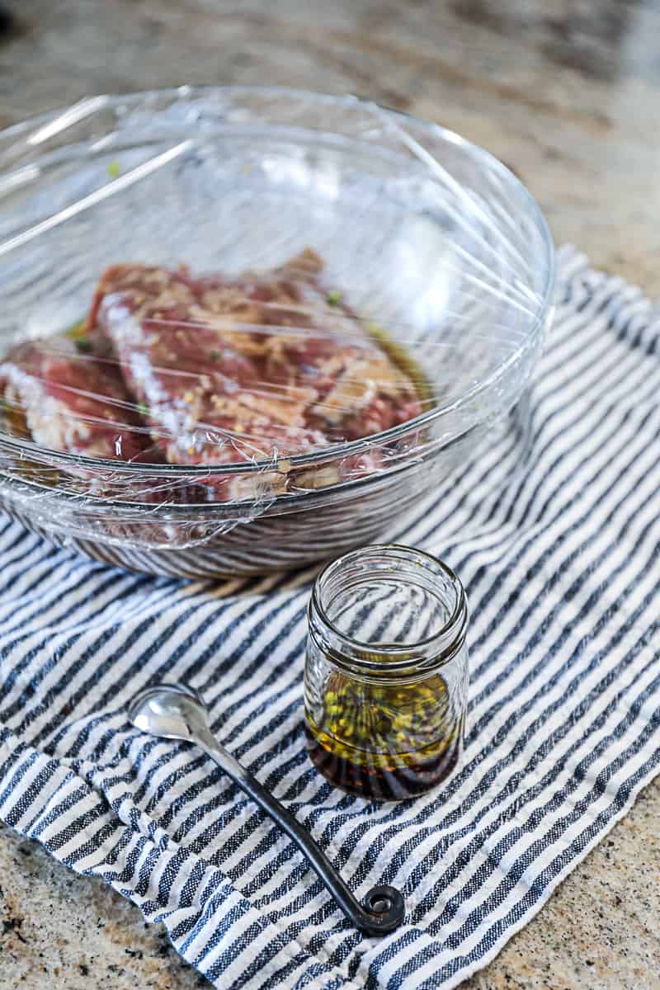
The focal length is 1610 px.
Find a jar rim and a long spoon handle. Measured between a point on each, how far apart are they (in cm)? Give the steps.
Jar rim: pixel (392, 652), depth ≈ 56.0 cm
Long spoon handle: pixel (356, 912), depth ≈ 56.0 cm
Offset across the image ≈ 9.2 cm
Depth offset = 56.0 - 56.0 = 0.0 cm
Total distance = sqrt(offset across the image^2 + depth offset^2) = sqrt(9.2^2 + 0.0^2) = 9.2 cm
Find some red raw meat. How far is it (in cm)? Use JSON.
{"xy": [247, 360], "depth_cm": 70.5}
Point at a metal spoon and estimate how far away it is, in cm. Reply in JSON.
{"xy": [196, 729], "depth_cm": 62.1}
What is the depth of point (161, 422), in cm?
66.9
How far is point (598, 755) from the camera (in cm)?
62.3
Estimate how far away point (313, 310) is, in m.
0.745
